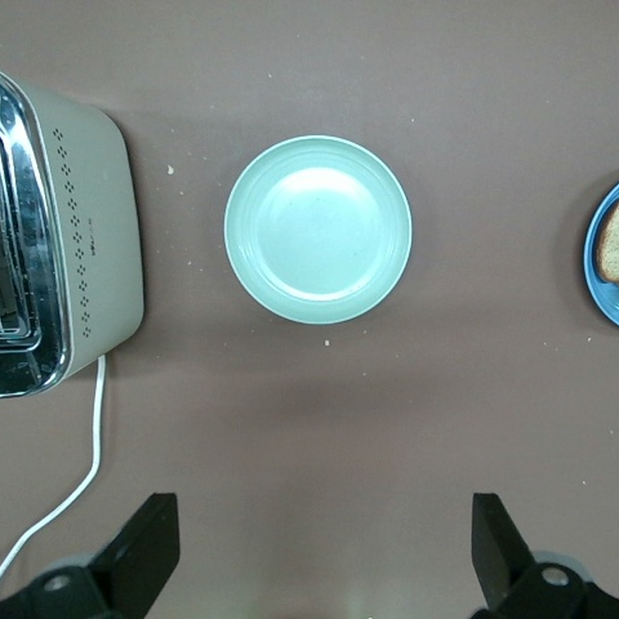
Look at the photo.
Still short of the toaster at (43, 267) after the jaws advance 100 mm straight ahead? Yes.
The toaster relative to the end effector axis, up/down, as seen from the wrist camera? Up 79 mm.
